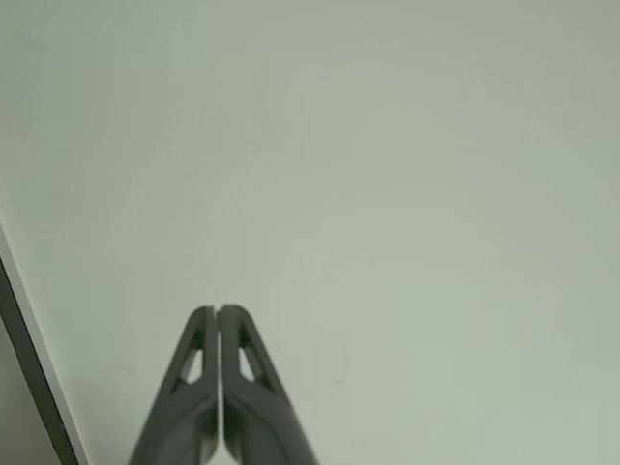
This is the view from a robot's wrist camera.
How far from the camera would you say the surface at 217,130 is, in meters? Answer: Roughly 0.683 m.
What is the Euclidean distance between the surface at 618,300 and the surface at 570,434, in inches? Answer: Roughly 11.6 in.
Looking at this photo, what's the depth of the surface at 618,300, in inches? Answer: Roughly 33.6 in.
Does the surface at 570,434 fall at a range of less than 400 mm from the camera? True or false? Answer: False.
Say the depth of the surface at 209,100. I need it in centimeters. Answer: Roughly 66.5 cm.
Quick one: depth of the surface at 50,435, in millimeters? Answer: Roughly 879 mm.
